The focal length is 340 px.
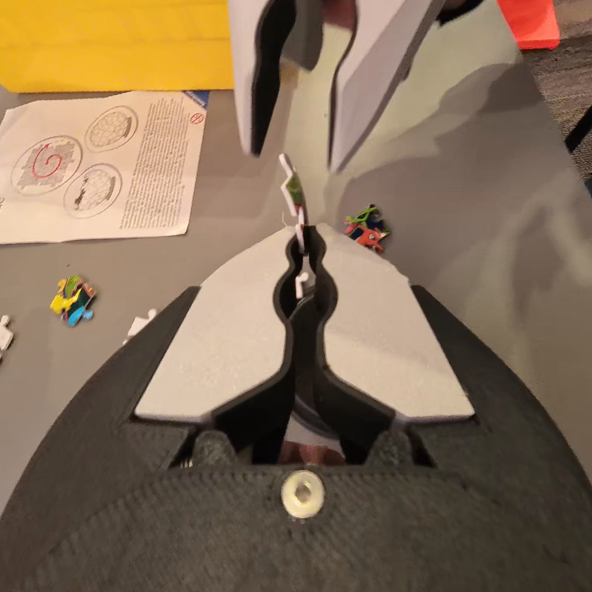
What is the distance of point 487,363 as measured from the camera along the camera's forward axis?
74mm

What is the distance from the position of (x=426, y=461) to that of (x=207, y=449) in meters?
0.037

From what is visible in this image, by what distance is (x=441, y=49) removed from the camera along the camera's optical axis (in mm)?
259

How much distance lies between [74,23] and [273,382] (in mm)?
315

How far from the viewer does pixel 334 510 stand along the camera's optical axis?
0.051 m

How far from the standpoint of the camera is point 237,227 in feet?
0.805

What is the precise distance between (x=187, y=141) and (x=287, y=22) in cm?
19.2

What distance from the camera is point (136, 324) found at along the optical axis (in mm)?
236

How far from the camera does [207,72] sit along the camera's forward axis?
0.869 ft

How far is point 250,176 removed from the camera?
0.256 m

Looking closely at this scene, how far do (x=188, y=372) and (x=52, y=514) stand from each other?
0.092 ft

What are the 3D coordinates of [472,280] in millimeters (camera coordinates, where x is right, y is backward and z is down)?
(108, -207, -11)

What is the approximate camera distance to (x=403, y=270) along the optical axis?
216 millimetres

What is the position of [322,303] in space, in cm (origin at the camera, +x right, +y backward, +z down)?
(0.8, -10.3, 0.1)

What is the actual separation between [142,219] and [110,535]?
249 mm

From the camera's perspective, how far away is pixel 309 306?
208mm

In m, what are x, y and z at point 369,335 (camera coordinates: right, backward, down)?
(0.017, -0.080, 0.008)
